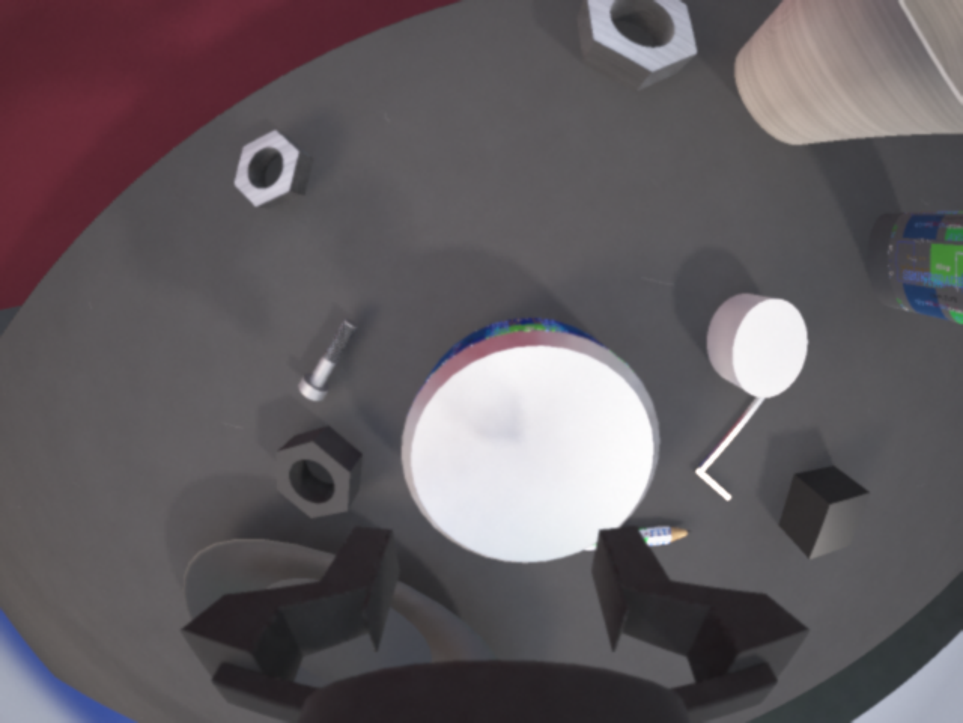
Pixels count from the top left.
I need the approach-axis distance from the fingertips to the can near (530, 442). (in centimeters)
About 3.2cm.

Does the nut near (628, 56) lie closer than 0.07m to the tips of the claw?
No

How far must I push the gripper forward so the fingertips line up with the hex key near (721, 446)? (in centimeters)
Approx. 6.2cm.

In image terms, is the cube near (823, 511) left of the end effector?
No

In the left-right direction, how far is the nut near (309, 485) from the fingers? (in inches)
That's 3.1in left.

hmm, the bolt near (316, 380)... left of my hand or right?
The answer is left.

